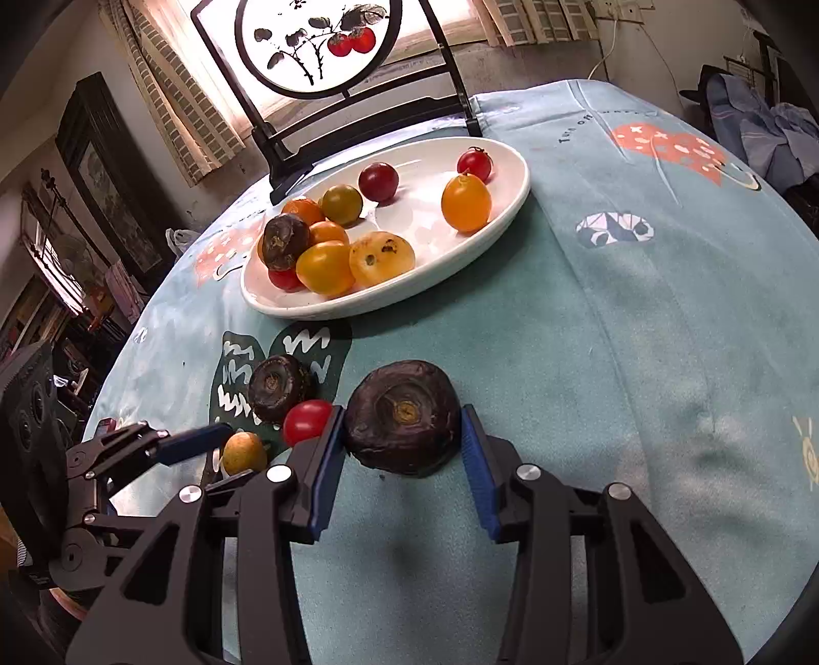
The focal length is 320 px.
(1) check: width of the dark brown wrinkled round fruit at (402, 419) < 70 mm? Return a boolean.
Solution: true
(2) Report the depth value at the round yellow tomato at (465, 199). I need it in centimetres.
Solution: 18.6 cm
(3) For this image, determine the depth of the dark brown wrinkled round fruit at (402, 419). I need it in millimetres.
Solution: 110 mm
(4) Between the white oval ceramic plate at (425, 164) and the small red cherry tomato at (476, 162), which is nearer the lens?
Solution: the small red cherry tomato
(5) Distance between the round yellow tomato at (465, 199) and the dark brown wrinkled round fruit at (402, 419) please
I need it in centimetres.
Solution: 14.5 cm
